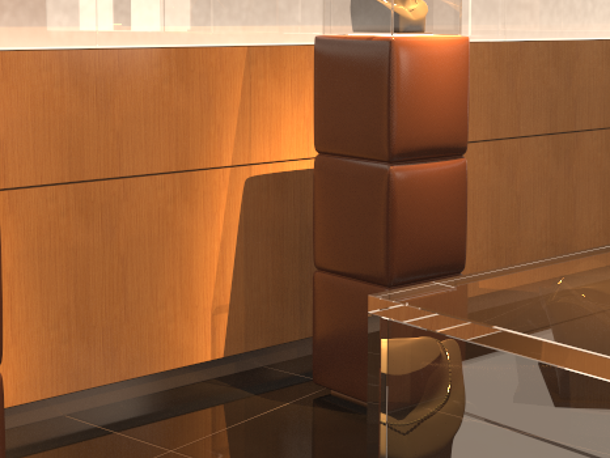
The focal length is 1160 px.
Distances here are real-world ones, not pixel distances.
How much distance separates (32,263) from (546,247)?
3.18 m

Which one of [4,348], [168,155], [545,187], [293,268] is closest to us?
[4,348]

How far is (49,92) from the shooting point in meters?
4.34

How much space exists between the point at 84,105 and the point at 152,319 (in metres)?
0.95

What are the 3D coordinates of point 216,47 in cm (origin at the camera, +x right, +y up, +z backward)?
(-37, 76, -483)

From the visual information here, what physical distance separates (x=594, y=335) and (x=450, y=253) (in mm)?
3452

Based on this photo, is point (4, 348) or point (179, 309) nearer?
point (4, 348)

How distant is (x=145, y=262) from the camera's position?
187 inches

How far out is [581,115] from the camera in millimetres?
6579

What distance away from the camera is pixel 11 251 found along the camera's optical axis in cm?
434

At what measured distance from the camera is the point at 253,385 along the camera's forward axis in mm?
5053

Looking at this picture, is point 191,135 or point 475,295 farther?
point 191,135

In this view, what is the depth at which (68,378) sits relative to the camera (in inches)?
181

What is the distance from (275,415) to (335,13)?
1.62 m

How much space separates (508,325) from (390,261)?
320cm

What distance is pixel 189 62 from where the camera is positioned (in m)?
4.74

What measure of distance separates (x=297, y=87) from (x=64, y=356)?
5.12 feet

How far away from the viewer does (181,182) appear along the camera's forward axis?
4.81 metres

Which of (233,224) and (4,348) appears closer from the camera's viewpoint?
(4,348)

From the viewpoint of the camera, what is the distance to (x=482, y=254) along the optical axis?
20.2 feet

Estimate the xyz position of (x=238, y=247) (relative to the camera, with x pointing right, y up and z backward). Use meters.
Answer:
(-0.29, -0.08, -5.06)

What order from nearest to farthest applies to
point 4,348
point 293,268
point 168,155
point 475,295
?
1. point 475,295
2. point 4,348
3. point 168,155
4. point 293,268

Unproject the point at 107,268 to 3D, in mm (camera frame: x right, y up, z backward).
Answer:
(-784, -157, -4631)
